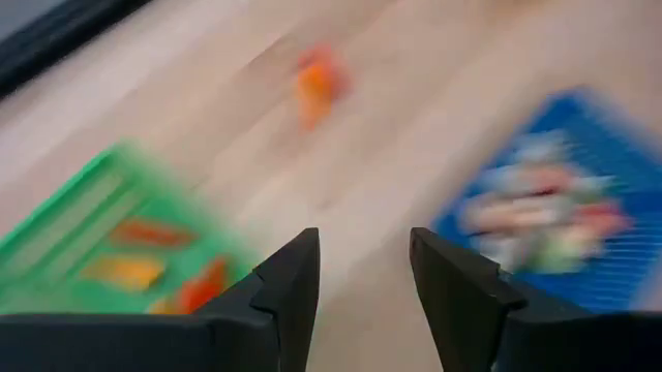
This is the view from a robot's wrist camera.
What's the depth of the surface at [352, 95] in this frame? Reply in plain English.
Measured from the camera, the surface at [352, 95] is 27.6 cm away.
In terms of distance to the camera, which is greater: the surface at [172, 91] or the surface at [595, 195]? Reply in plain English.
Between the surface at [172, 91] and the surface at [595, 195], the one lying at greater depth is the surface at [172, 91].
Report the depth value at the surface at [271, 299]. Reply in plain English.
Along the camera's viewing axis, the surface at [271, 299] is 6.2 cm out.
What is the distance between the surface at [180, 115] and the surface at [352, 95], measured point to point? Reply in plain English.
Going straight from the surface at [180, 115] to the surface at [352, 95] covers 13.9 cm.
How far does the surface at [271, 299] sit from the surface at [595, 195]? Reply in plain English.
The 3D distance between the surface at [595, 195] and the surface at [271, 299] comes to 26.1 cm.
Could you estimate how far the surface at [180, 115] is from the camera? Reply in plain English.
Along the camera's viewing axis, the surface at [180, 115] is 26.7 cm out.
